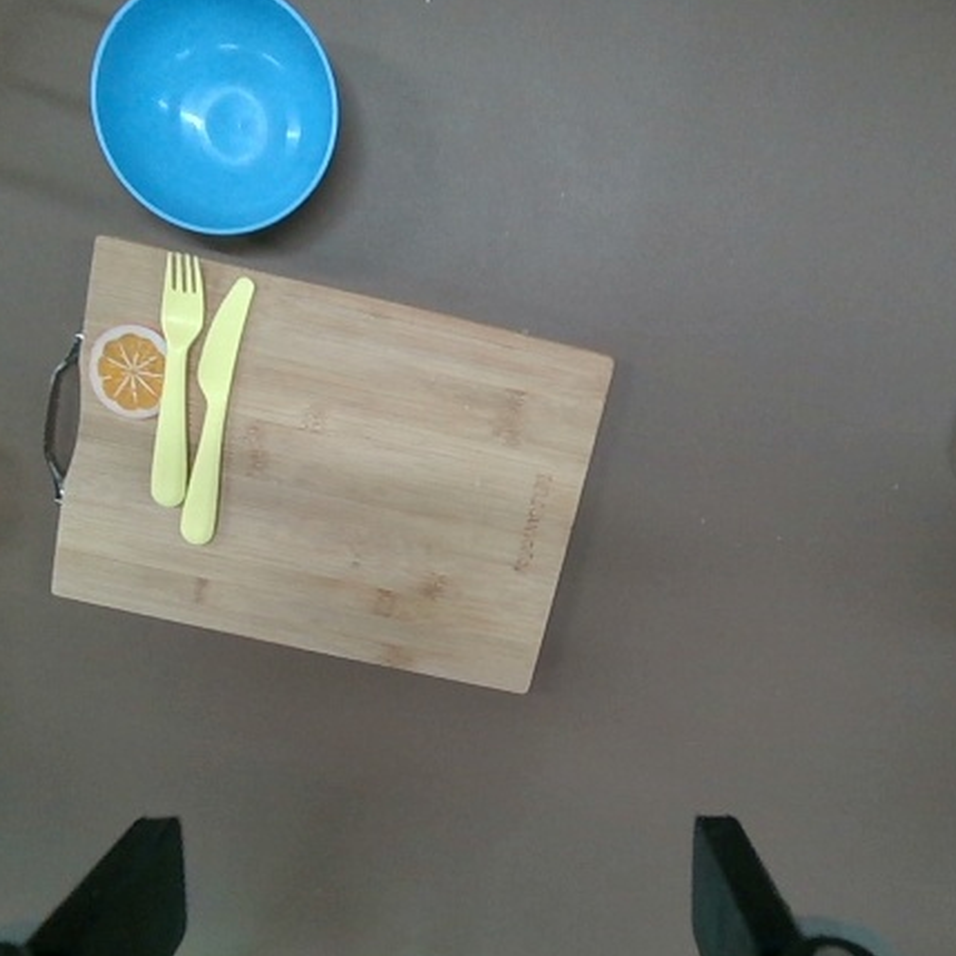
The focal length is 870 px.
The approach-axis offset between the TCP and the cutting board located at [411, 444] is 403 mm.
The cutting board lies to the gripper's left.
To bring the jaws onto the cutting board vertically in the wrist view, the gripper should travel 69 mm up.
